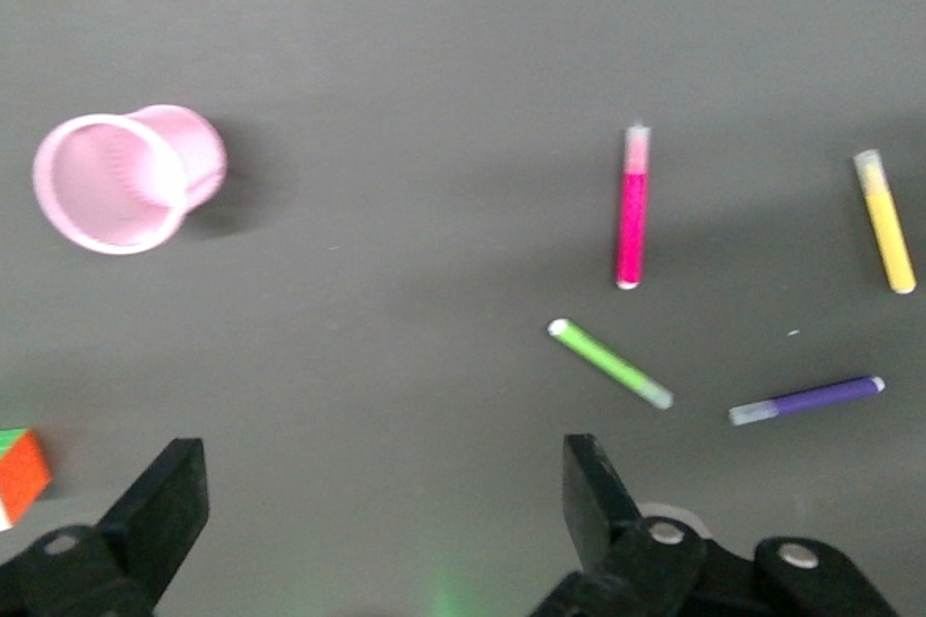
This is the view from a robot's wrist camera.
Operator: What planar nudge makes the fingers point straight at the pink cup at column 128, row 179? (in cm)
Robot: Left by 22.2 cm, then up by 8.6 cm
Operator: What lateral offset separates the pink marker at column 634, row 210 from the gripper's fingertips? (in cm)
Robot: Right by 17.6 cm
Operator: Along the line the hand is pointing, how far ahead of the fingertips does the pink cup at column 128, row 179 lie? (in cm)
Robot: 31.8 cm
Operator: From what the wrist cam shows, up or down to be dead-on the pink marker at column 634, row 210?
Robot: Up
